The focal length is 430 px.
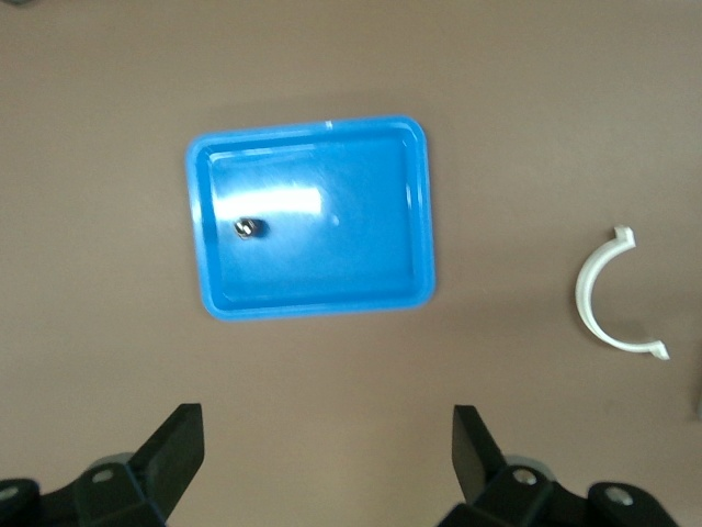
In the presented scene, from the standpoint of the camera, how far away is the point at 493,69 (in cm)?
59.1

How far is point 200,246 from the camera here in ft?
1.976

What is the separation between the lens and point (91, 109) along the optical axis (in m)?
0.613

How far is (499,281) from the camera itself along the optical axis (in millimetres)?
622

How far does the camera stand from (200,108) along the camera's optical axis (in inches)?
23.96

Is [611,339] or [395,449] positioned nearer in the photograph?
[611,339]

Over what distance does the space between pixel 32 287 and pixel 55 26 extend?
1.249 ft

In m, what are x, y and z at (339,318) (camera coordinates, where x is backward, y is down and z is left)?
(-0.634, 0.075, 0.022)

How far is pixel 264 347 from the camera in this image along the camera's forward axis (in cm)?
64.3

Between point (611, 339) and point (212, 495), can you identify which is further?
point (212, 495)

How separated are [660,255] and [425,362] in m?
0.376

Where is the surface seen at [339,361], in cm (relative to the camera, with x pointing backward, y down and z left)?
(-64.2, 14.1, 2.3)

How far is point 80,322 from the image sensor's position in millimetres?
647

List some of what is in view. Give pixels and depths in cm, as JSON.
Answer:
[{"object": "big white curved clip", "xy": [586, 292], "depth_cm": 59.8}, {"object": "capacitor", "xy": [249, 228], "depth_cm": 57.1}]

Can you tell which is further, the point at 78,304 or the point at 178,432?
the point at 78,304

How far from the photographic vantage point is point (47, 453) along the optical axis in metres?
0.672

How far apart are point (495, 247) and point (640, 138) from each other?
25.2cm

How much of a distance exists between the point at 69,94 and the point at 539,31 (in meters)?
0.675
